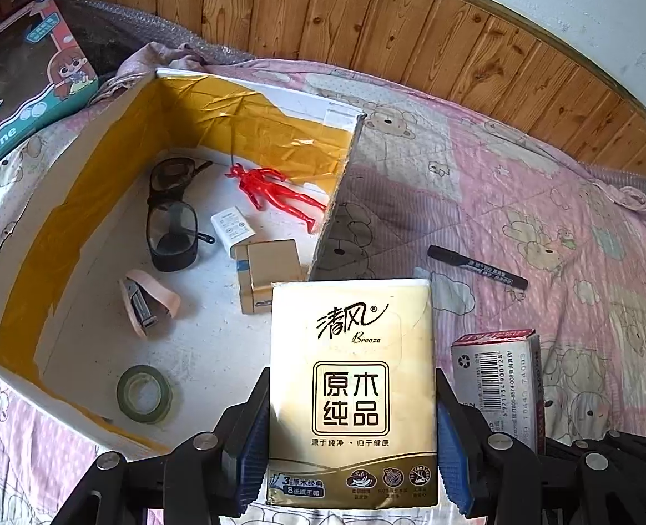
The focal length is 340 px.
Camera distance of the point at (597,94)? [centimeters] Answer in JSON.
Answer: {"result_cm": 43.0}
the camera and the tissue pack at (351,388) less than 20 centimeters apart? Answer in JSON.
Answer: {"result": true}
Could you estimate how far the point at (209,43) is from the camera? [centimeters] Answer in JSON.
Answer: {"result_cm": 49.0}
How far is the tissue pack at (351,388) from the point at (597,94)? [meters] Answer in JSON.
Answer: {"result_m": 0.706}
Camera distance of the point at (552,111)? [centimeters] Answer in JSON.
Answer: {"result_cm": 50.1}
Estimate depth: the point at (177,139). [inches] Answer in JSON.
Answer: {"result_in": 14.1}
